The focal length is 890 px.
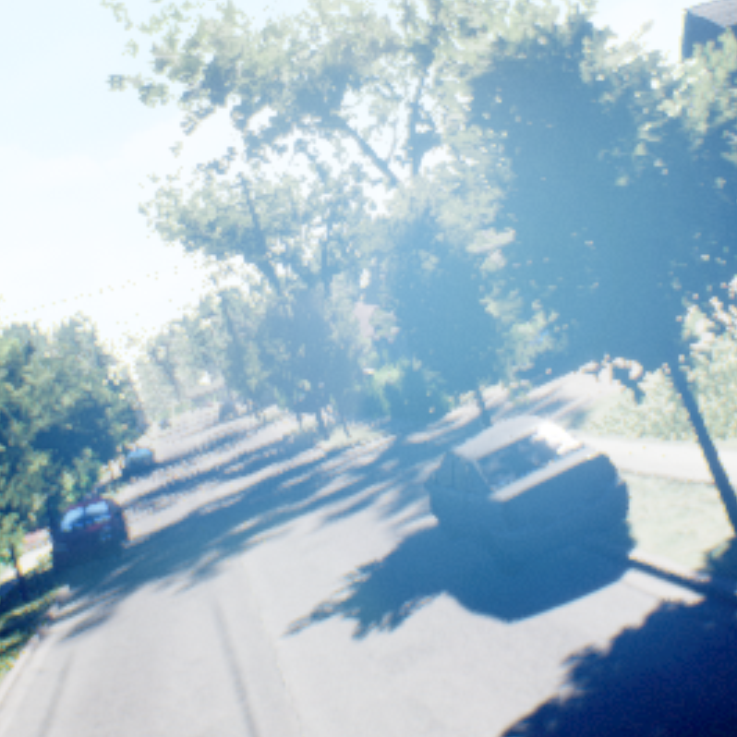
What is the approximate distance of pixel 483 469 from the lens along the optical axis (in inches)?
521

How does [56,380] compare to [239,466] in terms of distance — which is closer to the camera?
[56,380]

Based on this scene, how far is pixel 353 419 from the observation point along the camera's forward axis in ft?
145

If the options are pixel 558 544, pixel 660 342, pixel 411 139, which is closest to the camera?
pixel 660 342

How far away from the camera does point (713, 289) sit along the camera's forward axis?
33.7ft

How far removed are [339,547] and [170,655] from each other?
4.33 metres

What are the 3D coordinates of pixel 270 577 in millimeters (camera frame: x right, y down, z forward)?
(-1898, 3692, 18033)

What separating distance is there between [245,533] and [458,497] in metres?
10.9

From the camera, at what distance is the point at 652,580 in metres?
11.2

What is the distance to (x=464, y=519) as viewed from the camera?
1422 centimetres

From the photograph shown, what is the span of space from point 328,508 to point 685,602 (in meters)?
13.6

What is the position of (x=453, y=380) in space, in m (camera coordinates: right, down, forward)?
(1.74, 0.07, 19.16)

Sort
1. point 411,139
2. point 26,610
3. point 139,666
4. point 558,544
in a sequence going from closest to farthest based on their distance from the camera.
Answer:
point 558,544 → point 139,666 → point 26,610 → point 411,139

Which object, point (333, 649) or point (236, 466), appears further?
point (236, 466)

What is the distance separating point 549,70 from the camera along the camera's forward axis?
10.6m

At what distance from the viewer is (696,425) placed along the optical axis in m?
11.3

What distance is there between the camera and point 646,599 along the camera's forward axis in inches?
421

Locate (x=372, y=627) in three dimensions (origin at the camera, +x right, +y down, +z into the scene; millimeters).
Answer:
(22, 3267, 13030)

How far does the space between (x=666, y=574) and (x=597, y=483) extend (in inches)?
68.0

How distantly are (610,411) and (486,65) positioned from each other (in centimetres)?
1331

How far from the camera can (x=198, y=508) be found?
32.2 m

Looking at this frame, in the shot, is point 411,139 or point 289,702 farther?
point 411,139

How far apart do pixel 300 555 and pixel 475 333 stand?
566 cm
